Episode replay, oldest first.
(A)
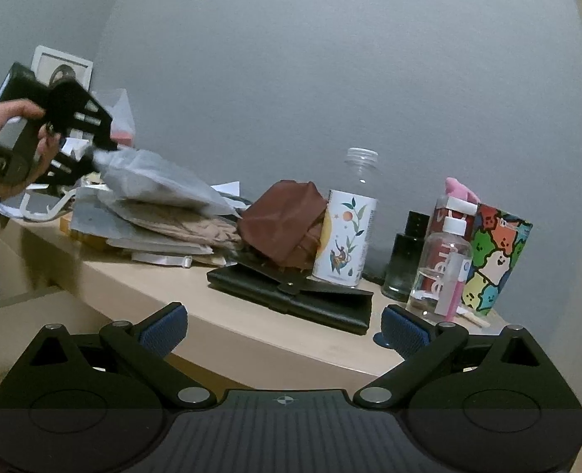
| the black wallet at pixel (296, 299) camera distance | 28.3 cm. |
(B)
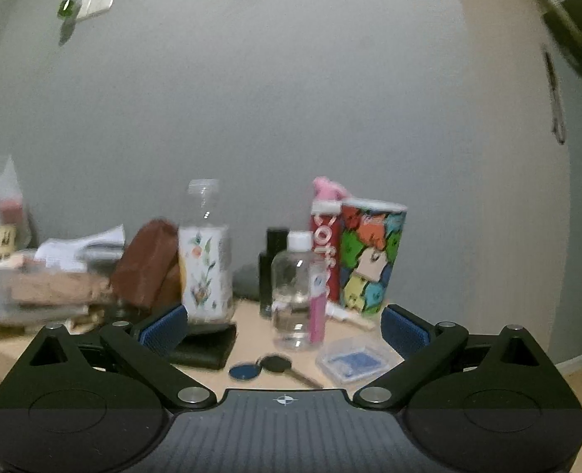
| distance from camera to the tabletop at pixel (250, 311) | 42.9 cm. |
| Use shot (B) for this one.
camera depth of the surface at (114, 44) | 55.0 cm. |
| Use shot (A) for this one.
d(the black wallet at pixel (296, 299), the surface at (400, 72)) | 51.1 cm. |
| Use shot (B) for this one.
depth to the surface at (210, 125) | 57.2 cm. |
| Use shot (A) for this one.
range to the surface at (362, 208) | 35.5 cm. |
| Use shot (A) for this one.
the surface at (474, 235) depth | 37.6 cm. |
